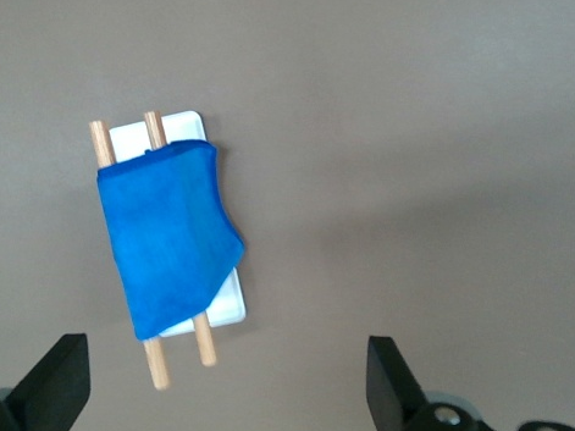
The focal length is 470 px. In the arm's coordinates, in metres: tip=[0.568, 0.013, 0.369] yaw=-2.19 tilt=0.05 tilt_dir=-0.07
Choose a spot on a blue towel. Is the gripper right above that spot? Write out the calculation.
Blue towel: pixel (176, 242)
Going straight down, the gripper lands at: (258, 226)
Error right in the picture ≈ -0.069 m
Error up in the picture ≈ 0.002 m
Picture right, in the arm's axes = (cos(yaw), sin(yaw)) = (cos(-2.19), sin(-2.19)) = (-0.580, -0.814)
Picture up, in the arm's axes = (-sin(yaw), cos(yaw)) = (0.814, -0.580)
Move = error right * picture right + error up * picture up = -0.069 * (-0.580, -0.814) + 0.002 * (0.814, -0.580) = (0.042, 0.055) m
Target = tip + move = (0.568, 0.013) + (0.042, 0.055) = (0.610, 0.068) m
Length of the move = sqrt(0.042^2 + 0.055^2) = 0.069 m
Lined up (within 0.02 m)? 0.069 >= 0.02, so no
